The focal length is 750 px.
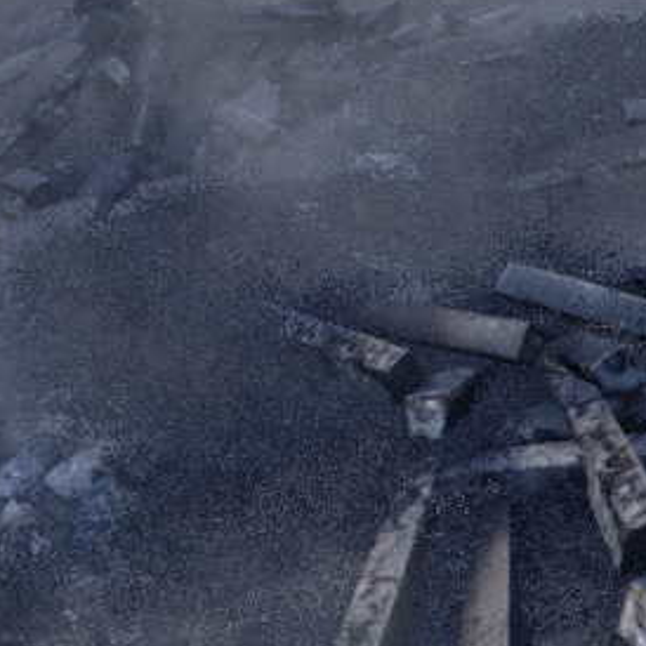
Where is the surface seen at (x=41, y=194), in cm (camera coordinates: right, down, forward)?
(-208, -99, 639)

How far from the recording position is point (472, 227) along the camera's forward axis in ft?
15.0

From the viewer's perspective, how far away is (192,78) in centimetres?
750

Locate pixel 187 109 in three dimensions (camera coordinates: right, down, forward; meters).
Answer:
(-1.12, -1.90, 7.12)

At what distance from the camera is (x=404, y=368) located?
11.4ft

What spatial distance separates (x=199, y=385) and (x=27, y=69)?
4918 mm

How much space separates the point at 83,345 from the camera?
14.9 feet

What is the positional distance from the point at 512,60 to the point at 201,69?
2.95 metres

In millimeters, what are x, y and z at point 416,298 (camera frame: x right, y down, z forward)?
(605, -151, 4609)

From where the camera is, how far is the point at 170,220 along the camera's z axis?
5.20 m

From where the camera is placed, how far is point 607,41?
6303mm

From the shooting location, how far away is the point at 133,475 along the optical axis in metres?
3.85

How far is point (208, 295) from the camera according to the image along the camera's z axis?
4679 mm

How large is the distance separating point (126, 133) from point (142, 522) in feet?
13.9

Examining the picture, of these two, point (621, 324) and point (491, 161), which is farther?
point (491, 161)

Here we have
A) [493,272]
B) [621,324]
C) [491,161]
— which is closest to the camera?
[621,324]

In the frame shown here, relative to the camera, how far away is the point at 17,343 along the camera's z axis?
16.8 feet

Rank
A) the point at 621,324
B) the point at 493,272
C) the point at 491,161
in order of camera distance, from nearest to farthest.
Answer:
the point at 621,324, the point at 493,272, the point at 491,161

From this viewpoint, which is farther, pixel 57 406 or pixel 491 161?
pixel 491 161

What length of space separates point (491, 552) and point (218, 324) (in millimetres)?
2097

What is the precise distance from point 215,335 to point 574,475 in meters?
2.13

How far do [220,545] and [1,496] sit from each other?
141 centimetres
